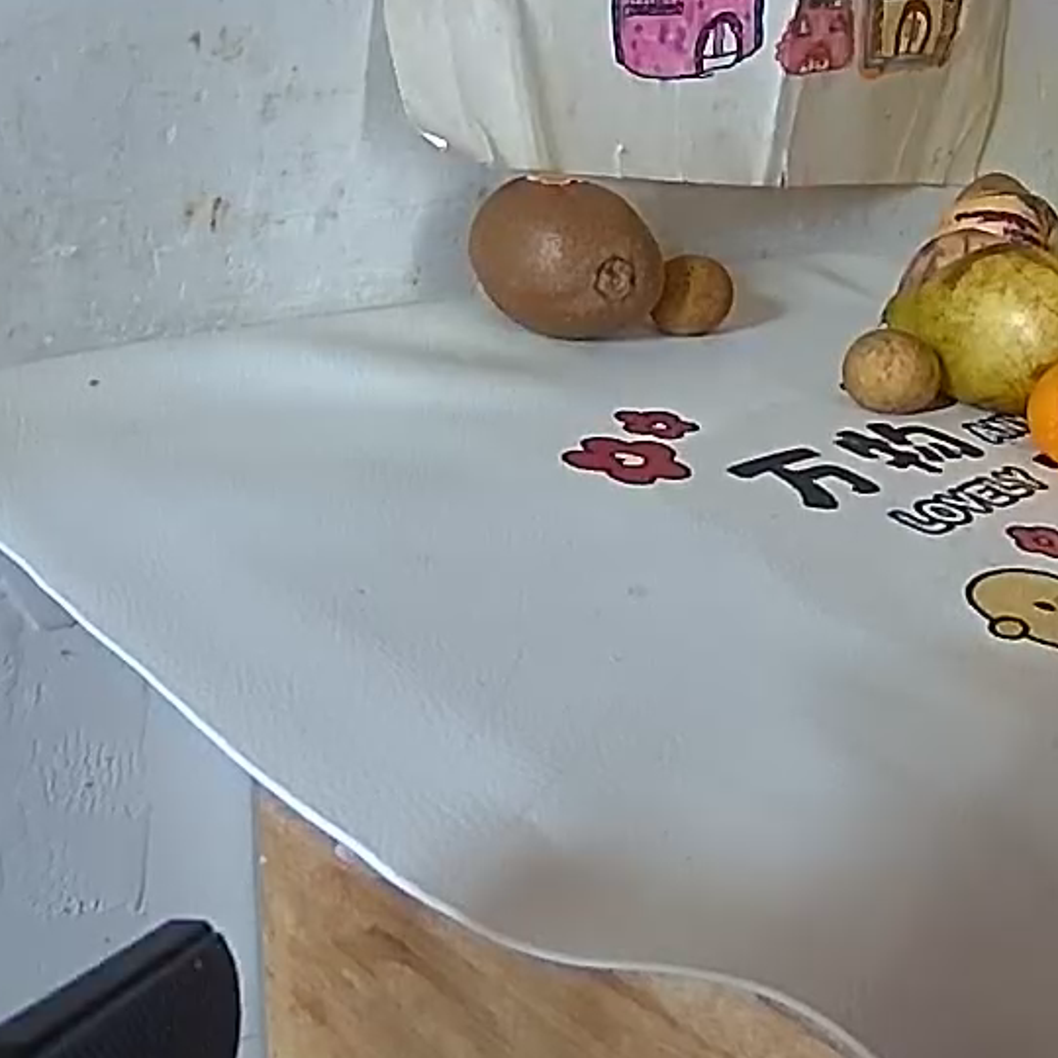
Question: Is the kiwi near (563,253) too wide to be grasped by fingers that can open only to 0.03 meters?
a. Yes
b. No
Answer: a. Yes

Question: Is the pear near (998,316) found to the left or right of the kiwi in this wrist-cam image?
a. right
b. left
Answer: a. right

